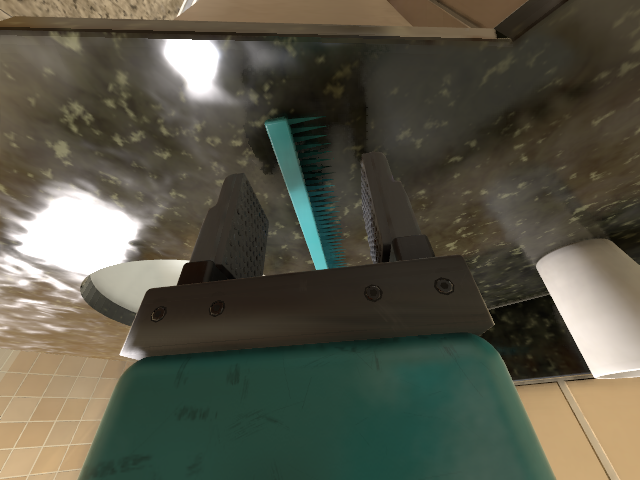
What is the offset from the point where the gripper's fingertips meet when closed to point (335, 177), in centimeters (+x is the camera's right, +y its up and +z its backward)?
(1.5, 1.3, -2.1)

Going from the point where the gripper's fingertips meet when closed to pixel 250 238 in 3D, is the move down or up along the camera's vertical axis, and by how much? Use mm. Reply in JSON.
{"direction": "down", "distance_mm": 25}

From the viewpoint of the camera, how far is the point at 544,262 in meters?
0.232

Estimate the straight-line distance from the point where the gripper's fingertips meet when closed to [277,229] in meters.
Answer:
0.068

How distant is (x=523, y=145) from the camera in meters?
0.137

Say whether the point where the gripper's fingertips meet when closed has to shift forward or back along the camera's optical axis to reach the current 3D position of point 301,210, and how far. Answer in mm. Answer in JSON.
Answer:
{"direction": "forward", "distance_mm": 38}

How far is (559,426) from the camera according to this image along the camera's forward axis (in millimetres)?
266

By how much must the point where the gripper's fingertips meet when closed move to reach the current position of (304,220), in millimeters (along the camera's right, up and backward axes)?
(-5, -11, -46)

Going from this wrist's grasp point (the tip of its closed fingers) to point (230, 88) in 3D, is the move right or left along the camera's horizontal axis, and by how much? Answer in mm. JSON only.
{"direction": "left", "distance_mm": 34}

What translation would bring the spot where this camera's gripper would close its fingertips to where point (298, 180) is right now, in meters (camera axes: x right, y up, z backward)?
(-0.007, 0.011, -0.017)

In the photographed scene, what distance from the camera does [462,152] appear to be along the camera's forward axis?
0.139 metres

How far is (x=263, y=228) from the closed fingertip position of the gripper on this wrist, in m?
0.032

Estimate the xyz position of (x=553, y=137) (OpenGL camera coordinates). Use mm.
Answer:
(129, 57, -133)

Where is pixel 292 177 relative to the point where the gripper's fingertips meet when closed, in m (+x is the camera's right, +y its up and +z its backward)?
(-0.011, 0.012, -0.015)

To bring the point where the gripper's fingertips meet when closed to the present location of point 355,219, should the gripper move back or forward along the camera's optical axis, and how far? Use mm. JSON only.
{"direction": "forward", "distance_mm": 53}

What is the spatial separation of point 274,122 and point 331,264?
0.468ft

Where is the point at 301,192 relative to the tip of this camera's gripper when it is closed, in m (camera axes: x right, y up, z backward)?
(-0.006, 0.005, -0.025)

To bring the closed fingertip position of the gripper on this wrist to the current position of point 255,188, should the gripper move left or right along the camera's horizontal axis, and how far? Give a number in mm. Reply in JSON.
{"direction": "left", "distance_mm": 36}
